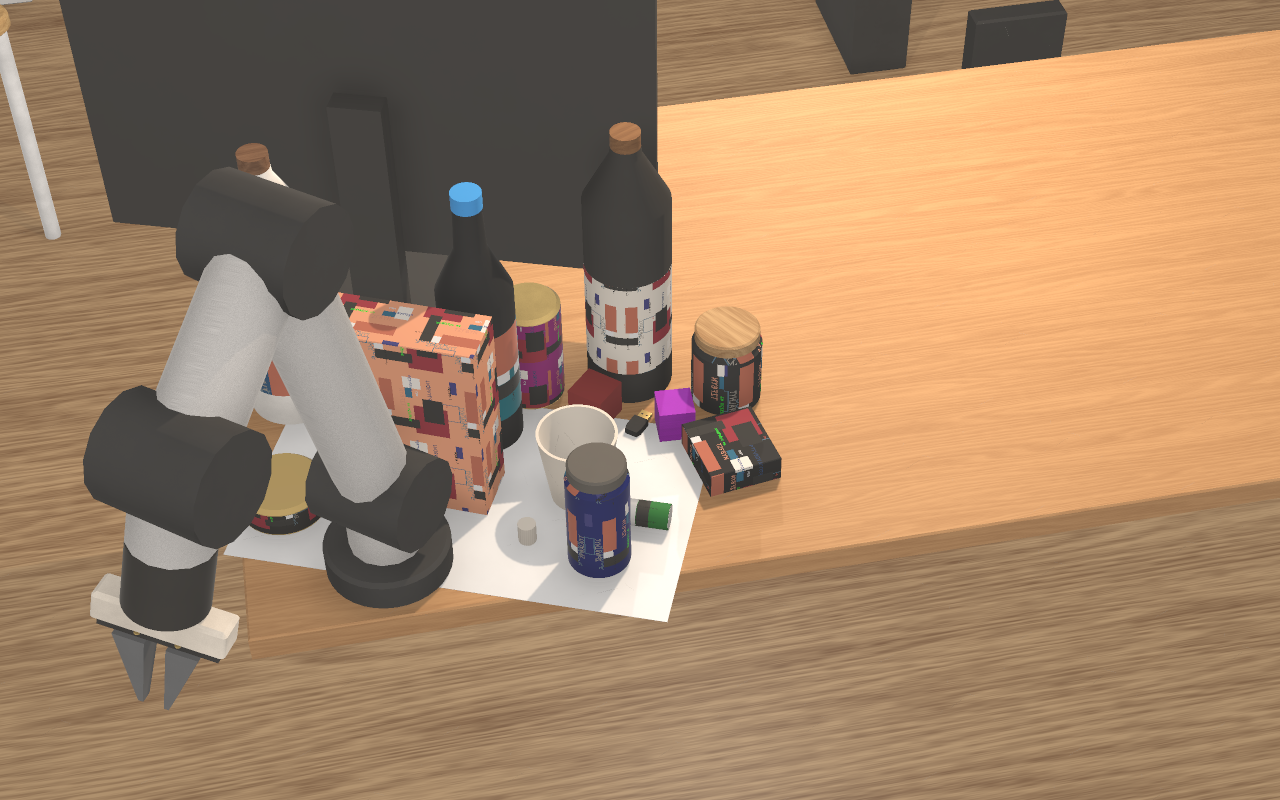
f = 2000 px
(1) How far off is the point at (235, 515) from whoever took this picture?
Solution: Roughly 1.46 m.
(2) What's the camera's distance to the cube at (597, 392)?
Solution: Roughly 2.01 m.
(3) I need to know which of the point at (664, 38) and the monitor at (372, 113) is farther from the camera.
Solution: The point at (664, 38).
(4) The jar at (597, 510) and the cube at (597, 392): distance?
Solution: Roughly 0.23 m.
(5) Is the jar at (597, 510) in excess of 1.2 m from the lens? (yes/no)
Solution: Yes.
